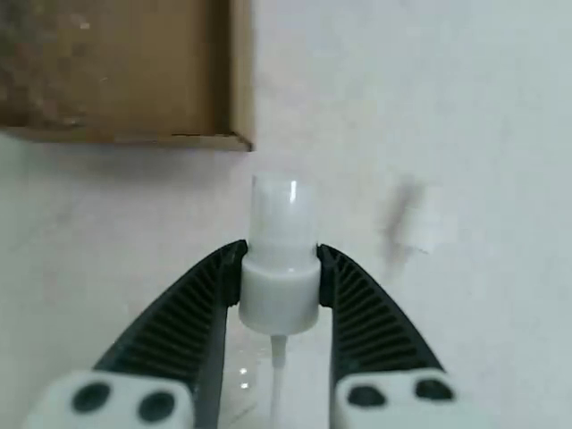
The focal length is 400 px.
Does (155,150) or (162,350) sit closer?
(162,350)

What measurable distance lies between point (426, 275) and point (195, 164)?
164 mm

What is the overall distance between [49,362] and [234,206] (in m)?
0.160

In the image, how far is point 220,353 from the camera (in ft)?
0.343

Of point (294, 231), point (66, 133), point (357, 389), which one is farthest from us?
point (66, 133)

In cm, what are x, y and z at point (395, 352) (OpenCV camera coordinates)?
(2.2, 3.1, 9.0)

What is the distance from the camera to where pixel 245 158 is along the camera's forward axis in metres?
0.261

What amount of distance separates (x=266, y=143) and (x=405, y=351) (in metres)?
0.192

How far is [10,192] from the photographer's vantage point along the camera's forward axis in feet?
0.882

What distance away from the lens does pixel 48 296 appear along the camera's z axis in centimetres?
26.6

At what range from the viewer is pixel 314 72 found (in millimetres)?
259

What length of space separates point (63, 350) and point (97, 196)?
104 mm

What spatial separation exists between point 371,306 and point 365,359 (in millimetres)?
21

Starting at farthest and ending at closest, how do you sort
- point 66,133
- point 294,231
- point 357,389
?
1. point 66,133
2. point 294,231
3. point 357,389

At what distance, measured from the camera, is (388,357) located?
8.8 centimetres

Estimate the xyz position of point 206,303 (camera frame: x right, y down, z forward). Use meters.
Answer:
(-0.024, 0.023, 0.107)

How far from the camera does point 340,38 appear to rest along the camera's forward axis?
257mm

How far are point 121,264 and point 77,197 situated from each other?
5.3cm

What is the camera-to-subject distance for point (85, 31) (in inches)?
10.16

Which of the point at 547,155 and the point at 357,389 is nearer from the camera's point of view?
the point at 357,389

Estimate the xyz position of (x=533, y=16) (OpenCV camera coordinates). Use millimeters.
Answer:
(147, -123, 249)

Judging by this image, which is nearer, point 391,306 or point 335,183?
point 391,306

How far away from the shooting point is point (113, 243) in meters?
0.264
